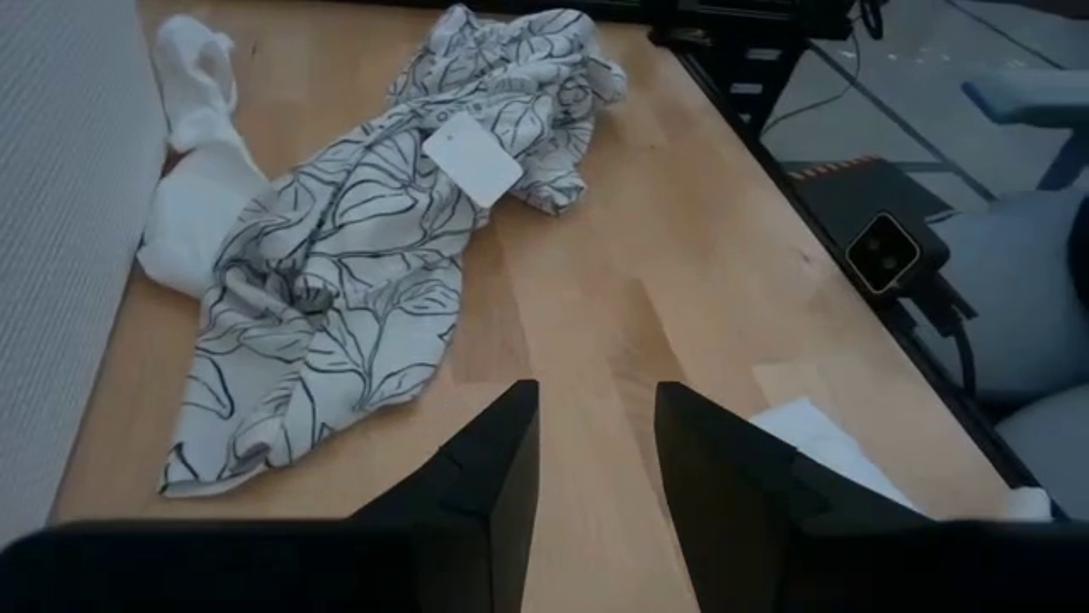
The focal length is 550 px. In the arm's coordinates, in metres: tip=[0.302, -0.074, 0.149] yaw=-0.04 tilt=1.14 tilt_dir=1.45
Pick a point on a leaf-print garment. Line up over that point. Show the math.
Leaf-print garment: at (383, 230)
Where the gripper would land: below the picture
Offset right in the picture: about -0.081 m
Offset up in the picture: about 0.166 m
Picture right, in the arm's axes = (cos(yaw), sin(yaw)) = (cos(-0.04), sin(-0.04)) = (0.999, -0.040)
Picture up, in the arm's axes = (-sin(yaw), cos(yaw)) = (0.040, 0.999)
Move = offset right * picture right + offset up * picture up = -0.081 * (0.999, -0.040) + 0.166 * (0.040, 0.999) = (-0.074, 0.169) m
New position = tip + move = (0.302, -0.074) + (-0.074, 0.169) = (0.228, 0.095) m
Length of the move = sqrt((-0.074)^2 + 0.169^2) = 0.184 m
Lined up before moving (within 0.02 m)? 0.184 >= 0.02, so no
